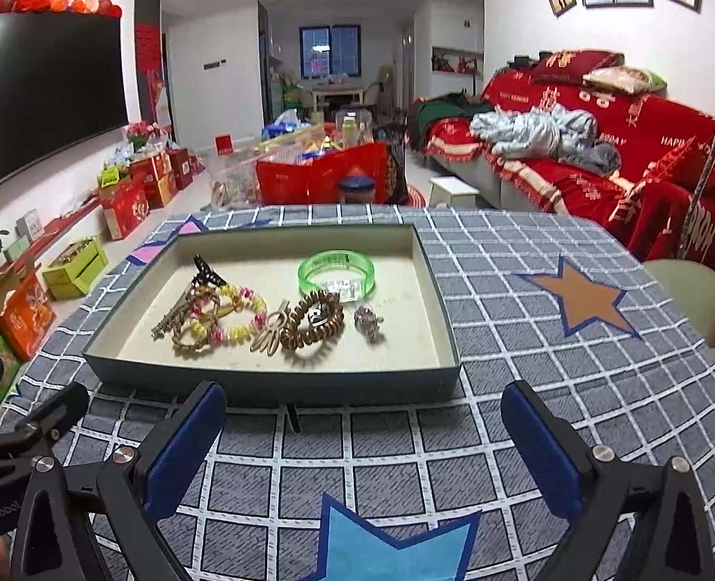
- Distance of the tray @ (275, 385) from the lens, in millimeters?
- ~195 millimeters
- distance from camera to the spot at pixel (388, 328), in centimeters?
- ~26.8 centimeters
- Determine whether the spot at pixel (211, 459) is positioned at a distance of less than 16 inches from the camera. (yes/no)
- Yes
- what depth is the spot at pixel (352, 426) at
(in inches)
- ~7.7 inches
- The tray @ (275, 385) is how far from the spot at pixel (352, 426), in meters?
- ~0.055 meters
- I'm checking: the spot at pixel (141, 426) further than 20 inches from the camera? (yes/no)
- No
